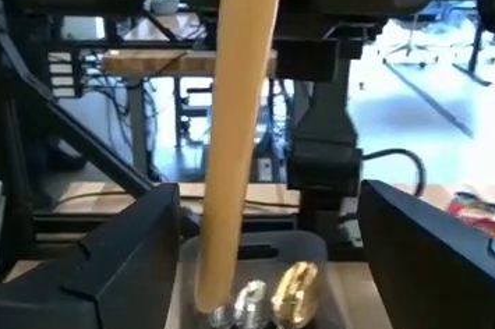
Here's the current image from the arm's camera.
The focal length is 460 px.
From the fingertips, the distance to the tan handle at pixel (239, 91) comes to 1.6 in.
